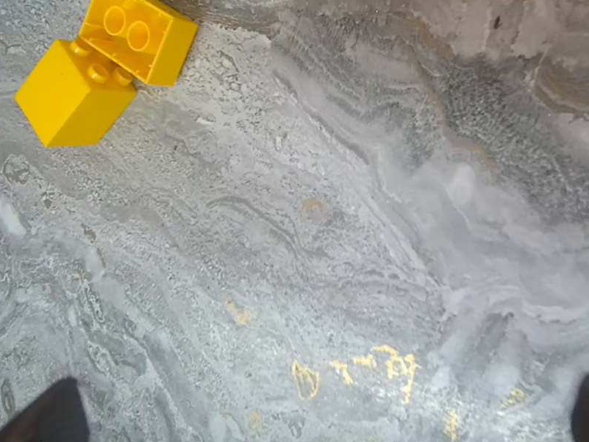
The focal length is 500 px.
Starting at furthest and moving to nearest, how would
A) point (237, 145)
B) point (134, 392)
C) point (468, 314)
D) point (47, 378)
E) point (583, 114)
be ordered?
point (47, 378)
point (134, 392)
point (237, 145)
point (468, 314)
point (583, 114)

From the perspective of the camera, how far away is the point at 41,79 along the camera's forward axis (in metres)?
0.239

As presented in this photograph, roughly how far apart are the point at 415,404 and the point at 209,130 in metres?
0.146

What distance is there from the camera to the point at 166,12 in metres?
0.215

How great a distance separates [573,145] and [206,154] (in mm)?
161

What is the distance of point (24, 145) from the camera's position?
0.966 ft

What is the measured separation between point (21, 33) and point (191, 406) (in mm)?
215

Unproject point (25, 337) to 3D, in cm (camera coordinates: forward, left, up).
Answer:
(31.4, 15.4, -5.9)

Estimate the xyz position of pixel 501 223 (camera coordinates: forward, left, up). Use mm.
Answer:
(193, -81, 0)

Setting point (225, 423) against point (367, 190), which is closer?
point (367, 190)

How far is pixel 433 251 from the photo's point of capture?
0.678ft

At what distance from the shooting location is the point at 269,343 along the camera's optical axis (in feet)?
0.807

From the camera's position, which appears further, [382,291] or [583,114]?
[382,291]

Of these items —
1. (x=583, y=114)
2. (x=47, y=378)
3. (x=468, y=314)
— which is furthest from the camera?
(x=47, y=378)

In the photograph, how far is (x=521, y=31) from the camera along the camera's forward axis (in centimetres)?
17.7

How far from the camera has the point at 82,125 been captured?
24.9 centimetres

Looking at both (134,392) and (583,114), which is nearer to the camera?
(583,114)

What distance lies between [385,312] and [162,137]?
0.134 m

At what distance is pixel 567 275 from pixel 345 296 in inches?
3.52

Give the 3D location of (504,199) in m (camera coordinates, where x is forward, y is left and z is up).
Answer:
(0.192, -0.082, 0.008)

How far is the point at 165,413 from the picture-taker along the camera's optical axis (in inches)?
10.94

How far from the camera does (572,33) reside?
17.0 centimetres
